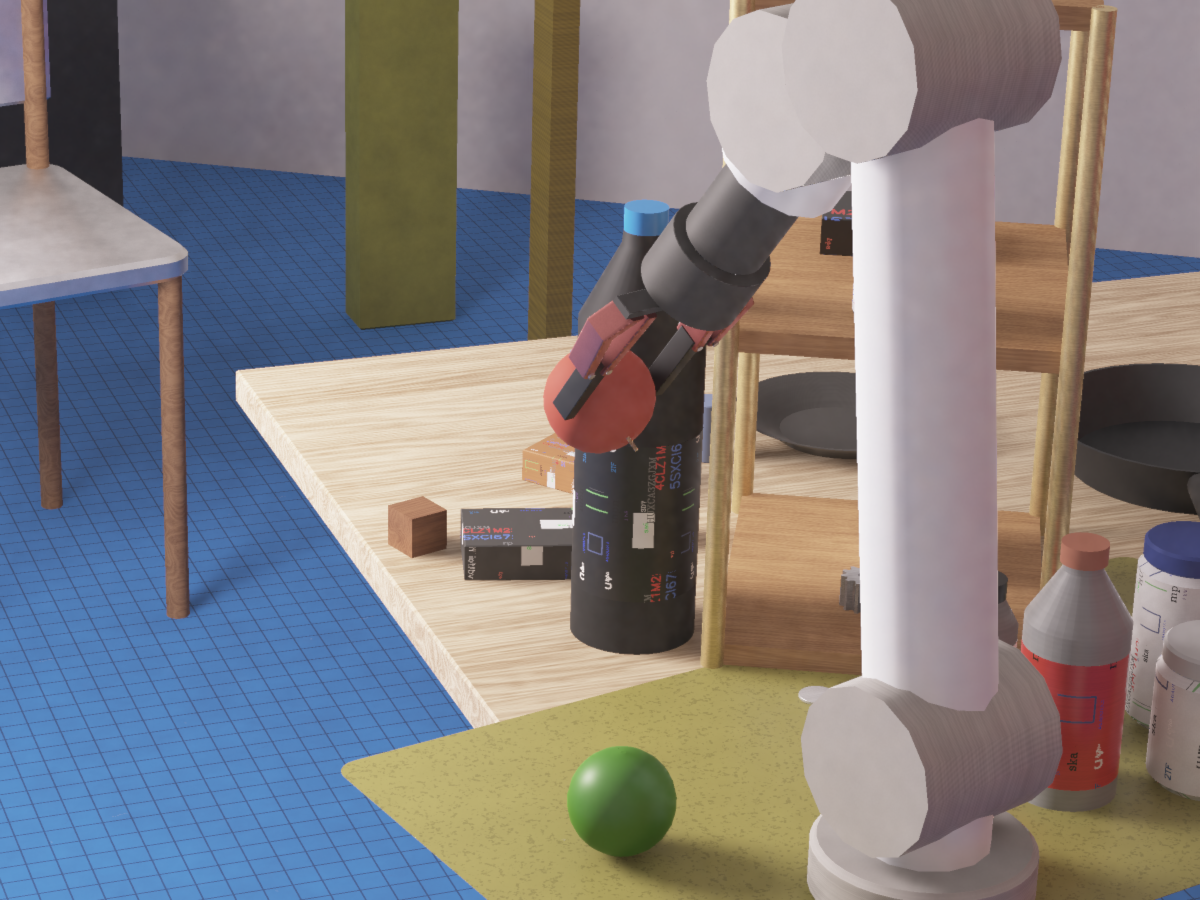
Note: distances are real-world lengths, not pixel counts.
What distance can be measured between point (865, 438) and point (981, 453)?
6.6 cm

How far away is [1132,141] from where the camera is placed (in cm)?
509.9

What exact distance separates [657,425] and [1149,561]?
33.8cm

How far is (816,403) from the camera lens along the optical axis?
8.529 feet

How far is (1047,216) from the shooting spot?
517.6 cm

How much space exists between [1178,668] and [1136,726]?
0.415ft

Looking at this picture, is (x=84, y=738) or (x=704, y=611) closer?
(x=704, y=611)

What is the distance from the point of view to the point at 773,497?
2.39m

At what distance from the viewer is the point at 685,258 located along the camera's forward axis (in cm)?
187.8

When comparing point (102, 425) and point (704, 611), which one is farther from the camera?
point (102, 425)

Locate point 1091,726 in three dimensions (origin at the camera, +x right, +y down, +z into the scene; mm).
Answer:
(307, 172, 1946)

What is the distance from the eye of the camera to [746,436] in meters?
2.37

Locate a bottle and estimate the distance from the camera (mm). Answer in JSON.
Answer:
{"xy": [640, 488], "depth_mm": 2114}

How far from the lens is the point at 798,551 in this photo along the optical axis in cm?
229.3

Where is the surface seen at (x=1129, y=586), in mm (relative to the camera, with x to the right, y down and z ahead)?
(389, 100, 2290)

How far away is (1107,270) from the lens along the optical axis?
5.07 meters

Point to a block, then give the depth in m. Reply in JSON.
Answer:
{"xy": [417, 527], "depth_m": 2.295}

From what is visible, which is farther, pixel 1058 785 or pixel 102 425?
pixel 102 425

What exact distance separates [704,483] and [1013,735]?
677 millimetres
